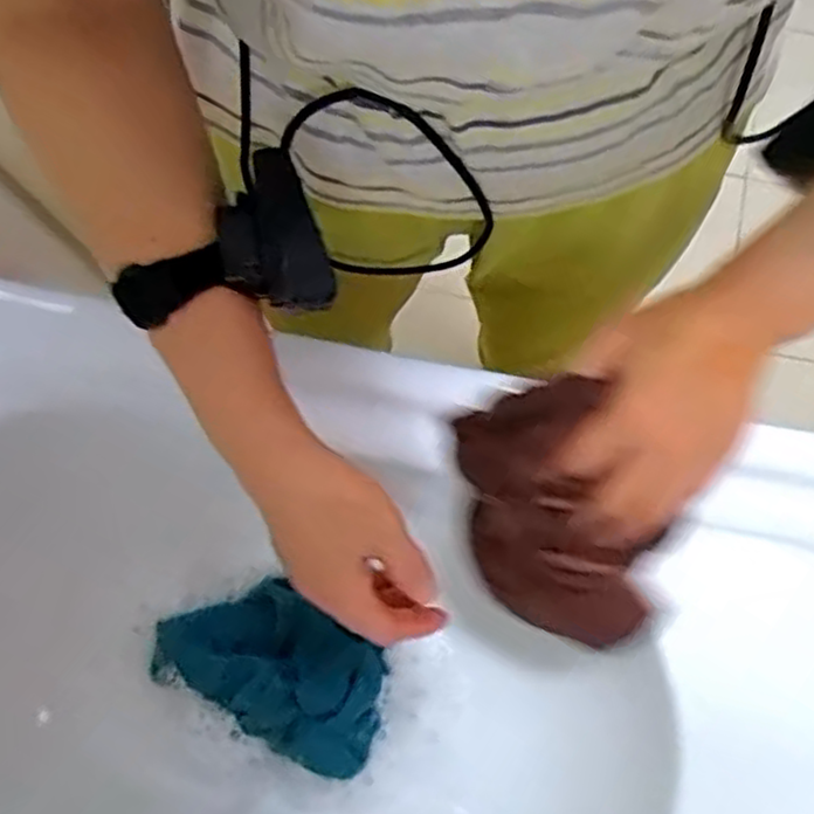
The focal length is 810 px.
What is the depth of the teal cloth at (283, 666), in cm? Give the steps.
Edges: (156, 623), (370, 751)
Real span ≈ 17.9 cm
Apparent span = √((370 − 156)² + (751 − 623)²) = 249 px
Distance from the camera = focal length × real span / apparent span = 810 × 17.9 / 249 = 58.2 cm
